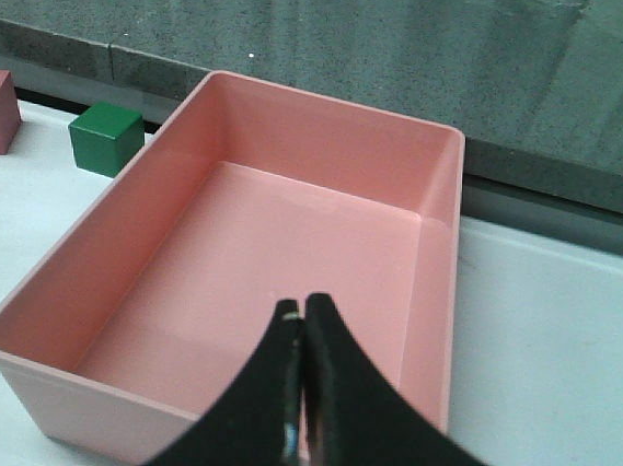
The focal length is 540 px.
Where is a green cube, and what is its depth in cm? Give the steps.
Location: (106, 135)
Opposite edges: (95, 172), (114, 105)
Apparent size = sqrt((114 - 95)^2 + (172 - 105)^2) = 70 px
Physical size: about 6.9 cm
Distance from the camera = focal length * physical size / apparent size = 540 * 6.9 / 70 = 53.2 cm
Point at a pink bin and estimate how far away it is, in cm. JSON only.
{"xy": [269, 193], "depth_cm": 53.0}
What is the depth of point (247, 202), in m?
0.51
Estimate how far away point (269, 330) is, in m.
0.10
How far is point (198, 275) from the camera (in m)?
0.44
